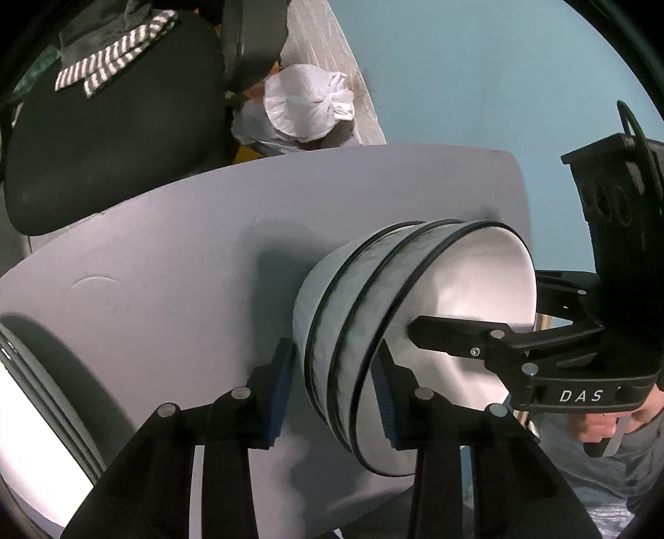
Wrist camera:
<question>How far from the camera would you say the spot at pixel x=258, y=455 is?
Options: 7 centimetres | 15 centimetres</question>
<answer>15 centimetres</answer>
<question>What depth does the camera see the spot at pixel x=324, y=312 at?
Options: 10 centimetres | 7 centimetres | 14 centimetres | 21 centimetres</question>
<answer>10 centimetres</answer>
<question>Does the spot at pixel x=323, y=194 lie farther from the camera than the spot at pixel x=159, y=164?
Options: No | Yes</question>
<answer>No</answer>
